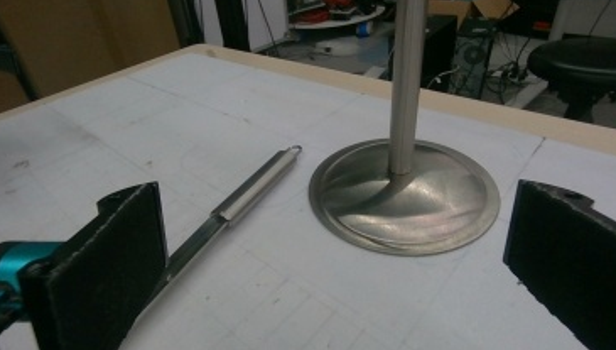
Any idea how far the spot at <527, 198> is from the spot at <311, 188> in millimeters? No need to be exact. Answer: 229 mm.
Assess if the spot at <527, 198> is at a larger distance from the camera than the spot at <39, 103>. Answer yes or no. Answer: No.
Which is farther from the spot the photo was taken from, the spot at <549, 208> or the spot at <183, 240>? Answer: The spot at <183, 240>.
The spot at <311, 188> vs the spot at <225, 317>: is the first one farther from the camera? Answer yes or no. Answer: Yes.
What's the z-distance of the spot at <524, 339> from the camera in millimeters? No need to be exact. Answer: 192 mm.
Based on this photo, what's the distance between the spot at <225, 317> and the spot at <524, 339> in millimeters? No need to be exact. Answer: 164 mm.
